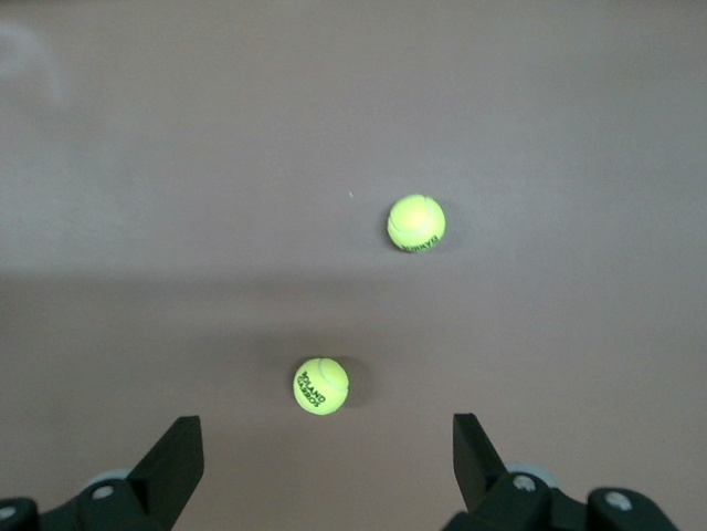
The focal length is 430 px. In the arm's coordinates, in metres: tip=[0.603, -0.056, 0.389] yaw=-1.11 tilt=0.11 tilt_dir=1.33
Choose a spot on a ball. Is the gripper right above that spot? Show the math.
Ball: at (415, 220)
Going straight down, the gripper lands at: (369, 298)
Gap right in the image: about 0.057 m
Gap up in the image: about 0.096 m
Image right, in the arm's axes = (cos(yaw), sin(yaw)) = (cos(-1.11), sin(-1.11)) = (0.445, -0.896)
Image up, in the arm's axes = (-sin(yaw), cos(yaw)) = (0.896, 0.445)
Move = gap right * image right + gap up * image up = 0.057 * (0.445, -0.896) + 0.096 * (0.896, 0.445) = (0.111, -0.008) m
Goal = tip + move = (0.603, -0.056) + (0.111, -0.008) = (0.714, -0.064) m
Length of the move = sqrt(0.111^2 + (-0.008)^2) = 0.111 m
Lined up (within 0.02 m)? 0.111 >= 0.02, so no
